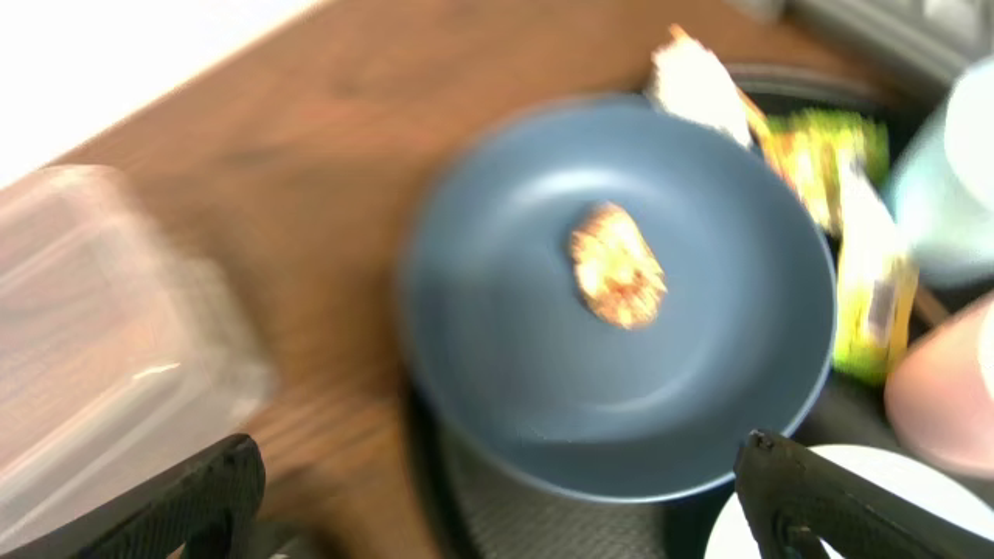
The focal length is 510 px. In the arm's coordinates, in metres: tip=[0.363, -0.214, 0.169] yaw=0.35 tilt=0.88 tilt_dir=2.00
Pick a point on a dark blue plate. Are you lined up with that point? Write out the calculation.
Dark blue plate: at (612, 412)
Going straight down, the gripper lands at: (528, 484)
Offset right in the picture ≈ 0.041 m
Offset up in the picture ≈ 0.037 m
Picture right, in the arm's axes = (cos(yaw), sin(yaw)) = (cos(0.35), sin(0.35)) = (0.939, 0.343)
Picture up, in the arm's axes = (-sin(yaw), cos(yaw)) = (-0.343, 0.939)
Move = offset right × picture right + offset up × picture up = 0.041 × (0.939, 0.343) + 0.037 × (-0.343, 0.939) = (0.026, 0.049) m
New position = tip + move = (0.363, -0.214) + (0.026, 0.049) = (0.389, -0.165) m
Distance to move = √(0.026² + 0.049²) = 0.055 m
Lined up (within 0.02 m)? 0.055 ≥ 0.02, so no
